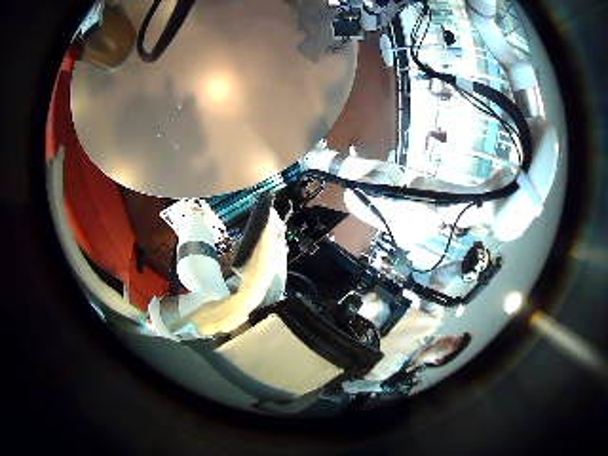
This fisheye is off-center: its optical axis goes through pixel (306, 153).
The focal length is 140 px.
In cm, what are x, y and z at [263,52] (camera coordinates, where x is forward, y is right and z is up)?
(27.5, -9.8, 23.2)

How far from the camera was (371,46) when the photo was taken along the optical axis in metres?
1.688

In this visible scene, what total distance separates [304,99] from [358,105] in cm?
160.4

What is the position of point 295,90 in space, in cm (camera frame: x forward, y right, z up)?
(35.1, -2.8, 16.5)

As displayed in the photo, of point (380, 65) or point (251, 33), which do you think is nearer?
point (251, 33)

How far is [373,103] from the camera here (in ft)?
6.412

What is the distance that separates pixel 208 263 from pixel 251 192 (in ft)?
0.803

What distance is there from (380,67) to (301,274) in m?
2.690

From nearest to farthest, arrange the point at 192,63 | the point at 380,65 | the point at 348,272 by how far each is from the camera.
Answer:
the point at 192,63
the point at 348,272
the point at 380,65

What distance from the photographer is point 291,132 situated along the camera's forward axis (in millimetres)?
376

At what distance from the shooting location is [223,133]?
0.904ft

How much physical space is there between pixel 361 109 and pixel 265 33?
5.872 ft

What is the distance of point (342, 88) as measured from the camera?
1.468ft

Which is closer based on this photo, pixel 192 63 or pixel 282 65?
pixel 192 63

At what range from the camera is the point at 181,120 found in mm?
217

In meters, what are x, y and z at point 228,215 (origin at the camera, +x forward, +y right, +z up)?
(0.389, -0.238, -0.189)

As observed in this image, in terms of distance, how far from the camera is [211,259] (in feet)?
0.697

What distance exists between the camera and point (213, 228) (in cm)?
35.2

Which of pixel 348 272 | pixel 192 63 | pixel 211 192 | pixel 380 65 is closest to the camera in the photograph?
pixel 192 63

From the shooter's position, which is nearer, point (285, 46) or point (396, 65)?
point (285, 46)

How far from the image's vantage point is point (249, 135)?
1.024 ft

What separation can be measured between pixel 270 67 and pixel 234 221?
45.5cm

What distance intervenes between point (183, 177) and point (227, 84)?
0.214m
